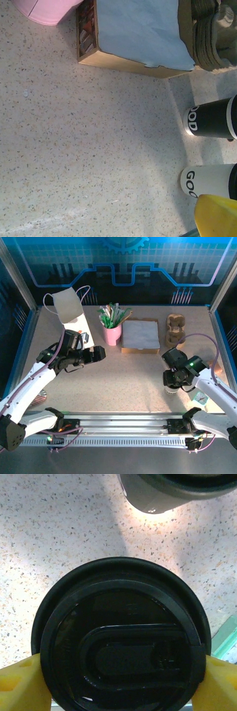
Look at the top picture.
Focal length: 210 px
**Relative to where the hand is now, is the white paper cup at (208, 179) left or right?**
right

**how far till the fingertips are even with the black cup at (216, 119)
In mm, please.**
285

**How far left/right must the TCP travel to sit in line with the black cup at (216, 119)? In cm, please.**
23.1 to the right

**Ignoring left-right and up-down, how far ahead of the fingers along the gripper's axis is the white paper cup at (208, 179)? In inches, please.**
8.7

